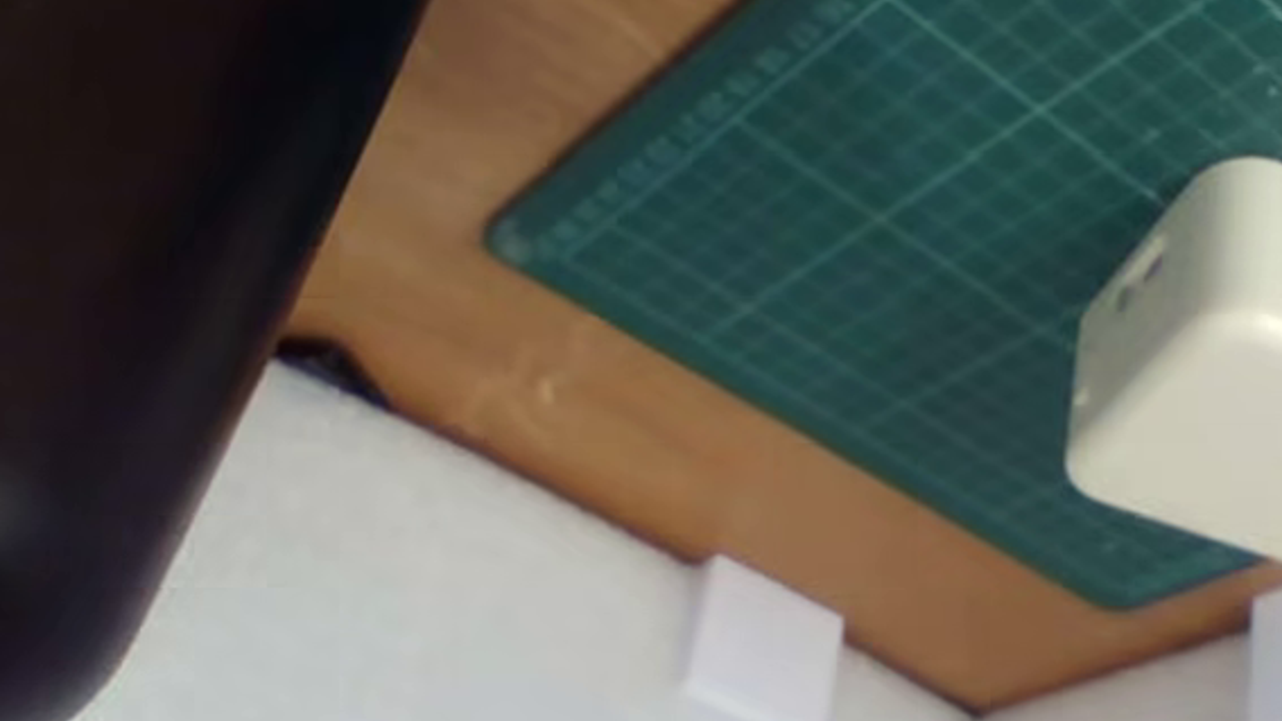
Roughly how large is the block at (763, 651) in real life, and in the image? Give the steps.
Real size ≈ 6.3 cm
Edges: (734, 715), (792, 590)
Size in pixels = √((792 - 734)² + (715 - 590)²) = 138 px
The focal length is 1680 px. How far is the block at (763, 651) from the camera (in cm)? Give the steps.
Depth = focal length · real size / size in pixels = 1680 · 6.3 / 138 = 76.7 cm
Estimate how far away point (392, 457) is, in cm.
67.3
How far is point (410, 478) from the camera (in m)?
0.68
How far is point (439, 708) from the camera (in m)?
0.65
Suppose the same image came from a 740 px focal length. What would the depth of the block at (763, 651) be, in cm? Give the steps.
Depth = focal length · real size / size in pixels = 740 · 6.3 / 138 = 33.8 cm
